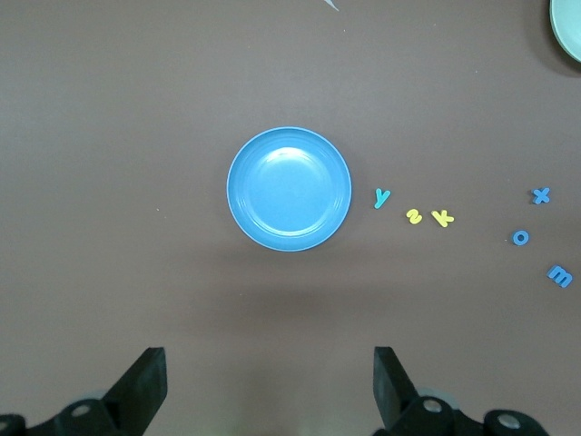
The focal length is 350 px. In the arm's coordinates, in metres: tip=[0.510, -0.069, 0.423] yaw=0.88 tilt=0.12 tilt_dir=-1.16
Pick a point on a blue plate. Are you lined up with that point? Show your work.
Blue plate: at (289, 181)
Spot straight below the gripper: (300, 210)
Gap right in the image: about -0.017 m
Gap up in the image: about 0.048 m
Image right, in the arm's axes = (cos(yaw), sin(yaw)) = (cos(0.88), sin(0.88)) = (0.637, 0.771)
Image up, in the arm's axes = (-sin(yaw), cos(yaw)) = (-0.771, 0.637)
Move = gap right * image right + gap up * image up = -0.017 * (0.637, 0.771) + 0.048 * (-0.771, 0.637) = (-0.048, 0.017) m
Target = tip + move = (0.510, -0.069) + (-0.048, 0.017) = (0.462, -0.052) m
Length of the move = sqrt((-0.048)^2 + 0.017^2) = 0.051 m
Lined up (within 0.02 m)? 0.051 >= 0.02, so no
